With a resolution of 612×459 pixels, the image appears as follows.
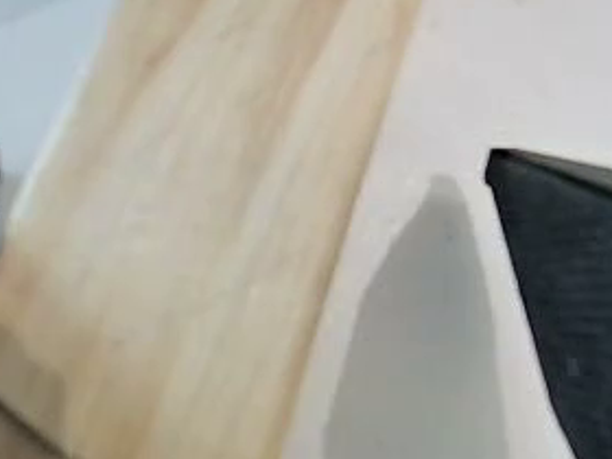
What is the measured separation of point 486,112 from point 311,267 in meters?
0.05

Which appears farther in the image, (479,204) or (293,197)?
(479,204)

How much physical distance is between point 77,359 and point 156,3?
0.05m

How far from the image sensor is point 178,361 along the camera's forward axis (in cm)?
8.3

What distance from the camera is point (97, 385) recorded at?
8.1 cm

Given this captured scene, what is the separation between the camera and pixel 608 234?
77mm

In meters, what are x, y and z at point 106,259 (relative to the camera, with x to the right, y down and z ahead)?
(-0.026, 0.004, 0.085)

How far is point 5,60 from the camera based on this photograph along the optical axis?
10.6 centimetres

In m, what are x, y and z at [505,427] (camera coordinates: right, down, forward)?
(0.029, 0.029, 0.108)

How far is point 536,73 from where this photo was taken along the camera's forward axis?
0.394 ft

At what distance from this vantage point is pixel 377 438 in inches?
4.10

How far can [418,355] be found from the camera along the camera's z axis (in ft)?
0.35

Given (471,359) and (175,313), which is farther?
(471,359)

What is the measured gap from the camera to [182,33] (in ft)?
0.31

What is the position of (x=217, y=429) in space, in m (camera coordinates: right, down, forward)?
(-0.011, 0.024, 0.082)

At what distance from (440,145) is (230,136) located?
41 mm

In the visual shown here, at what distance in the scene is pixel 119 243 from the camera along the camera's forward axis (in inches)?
3.37

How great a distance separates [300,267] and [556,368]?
0.113 feet

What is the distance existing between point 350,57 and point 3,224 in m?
0.06

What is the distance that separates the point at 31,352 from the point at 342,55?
5.9 centimetres
